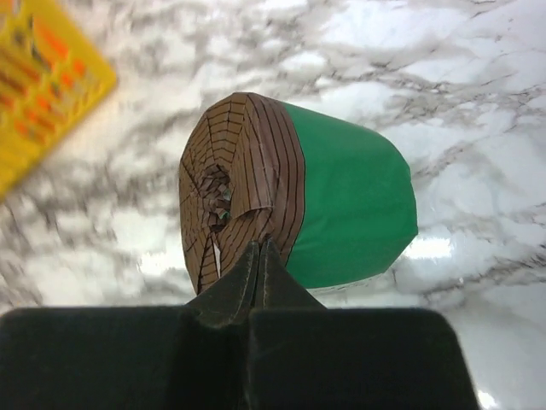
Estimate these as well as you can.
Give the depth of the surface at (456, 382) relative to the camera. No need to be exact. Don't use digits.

three centimetres

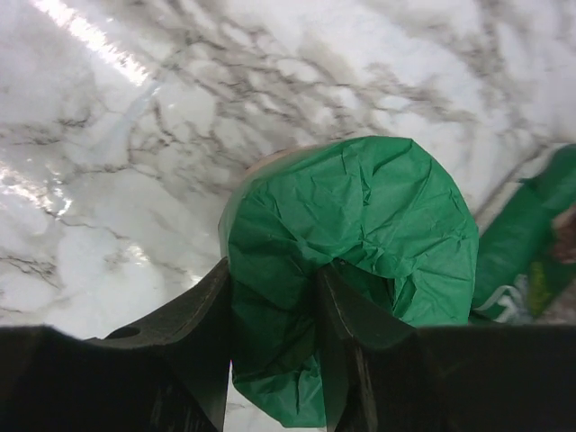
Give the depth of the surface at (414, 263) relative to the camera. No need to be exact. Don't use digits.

thirteen centimetres

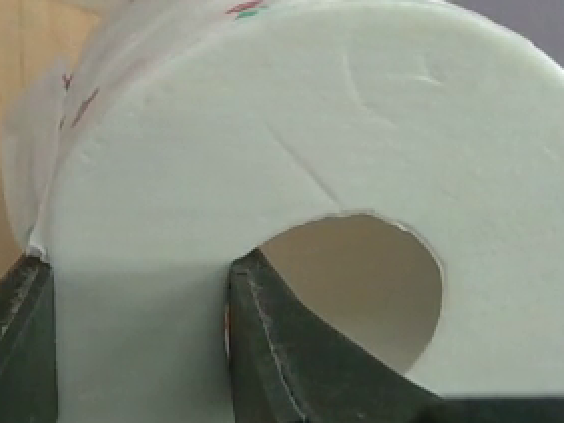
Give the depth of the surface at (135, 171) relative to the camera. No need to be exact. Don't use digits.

twelve centimetres

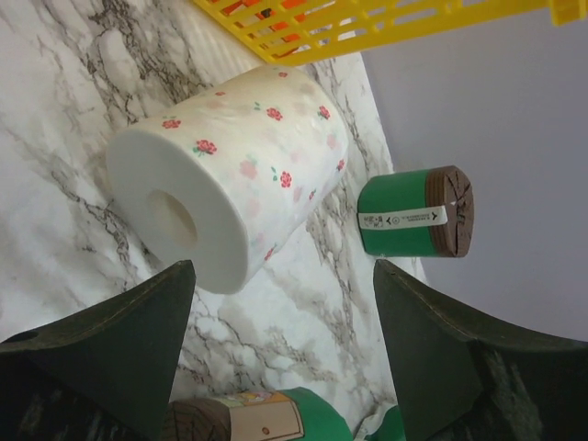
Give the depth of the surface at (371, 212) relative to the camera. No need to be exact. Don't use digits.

forty-four centimetres

